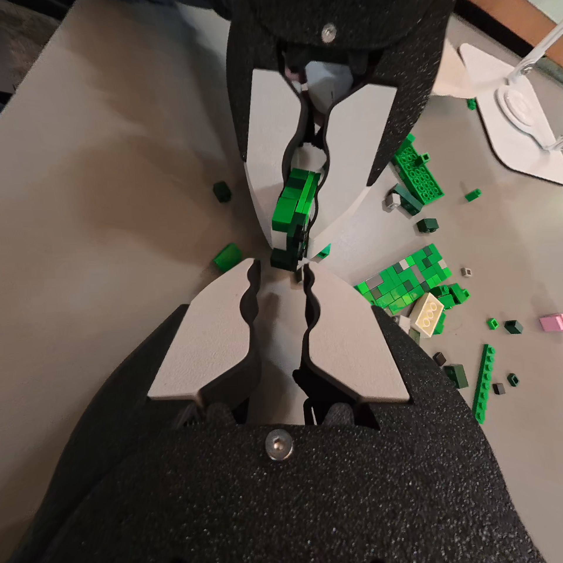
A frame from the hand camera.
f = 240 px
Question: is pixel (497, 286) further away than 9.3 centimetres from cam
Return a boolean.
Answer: true

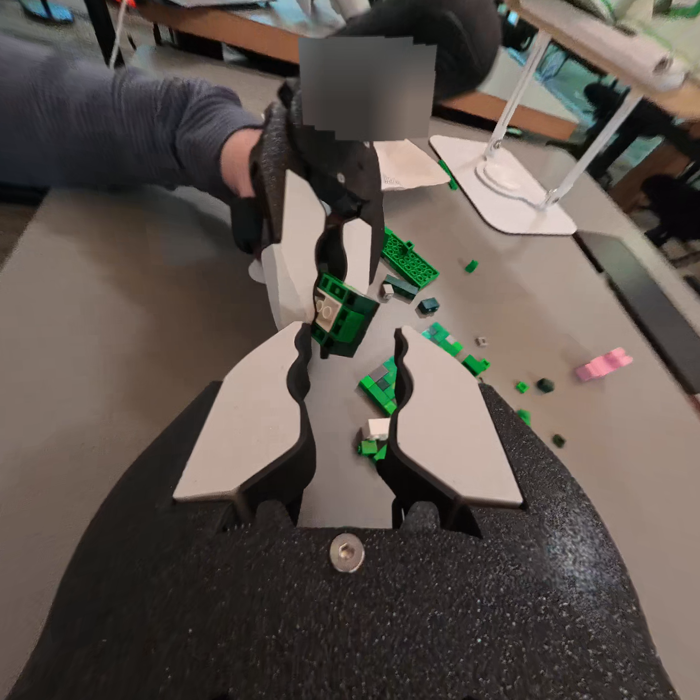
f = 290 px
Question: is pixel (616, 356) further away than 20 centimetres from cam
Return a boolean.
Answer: true

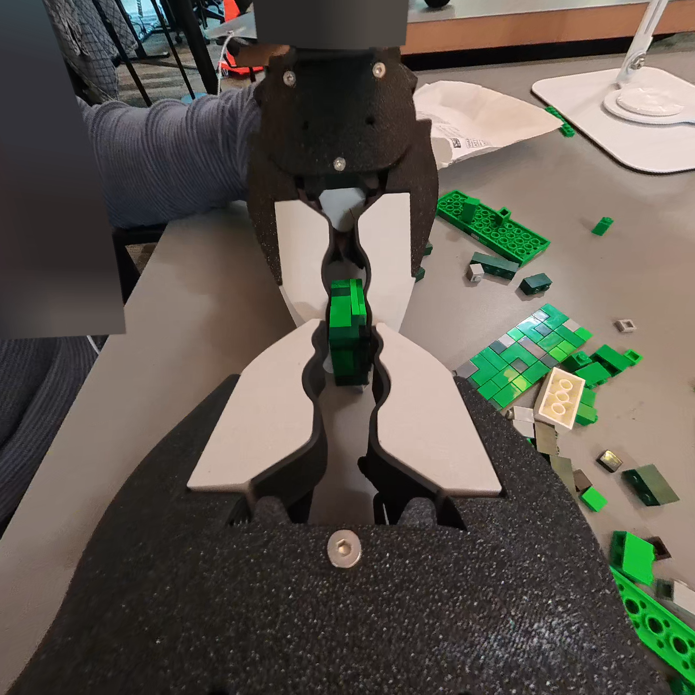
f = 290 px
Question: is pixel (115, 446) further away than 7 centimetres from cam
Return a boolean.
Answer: true

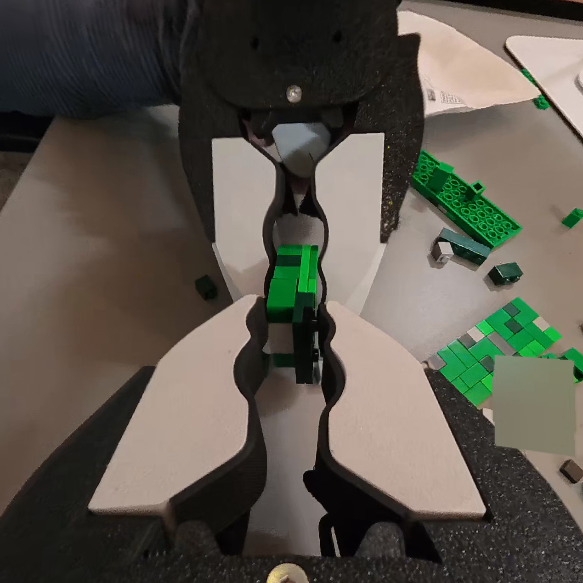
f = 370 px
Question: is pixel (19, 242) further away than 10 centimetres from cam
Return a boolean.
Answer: true

